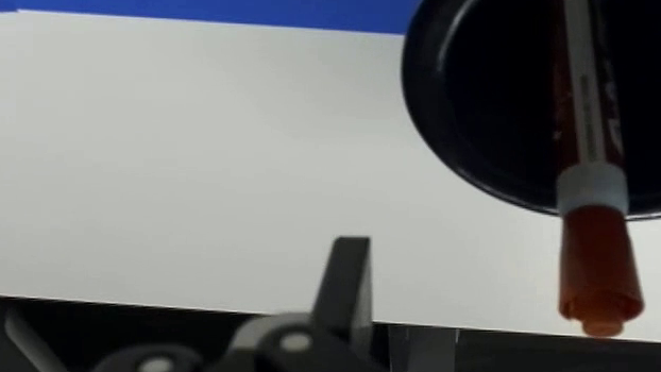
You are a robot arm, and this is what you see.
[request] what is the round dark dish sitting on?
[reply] it's sitting on a white surface.
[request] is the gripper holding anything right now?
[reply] no, it doesn't look like the gripper is holding anything.
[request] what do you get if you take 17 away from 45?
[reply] 45 minus 17 is 28.
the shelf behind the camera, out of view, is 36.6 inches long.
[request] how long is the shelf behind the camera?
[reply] 36.6 inches
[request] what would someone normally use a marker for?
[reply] it's normally used for writing or drawing.
[request] Would you say the surface at <369, 217> sits under 86 cm away from the camera?
[reply] Yes.
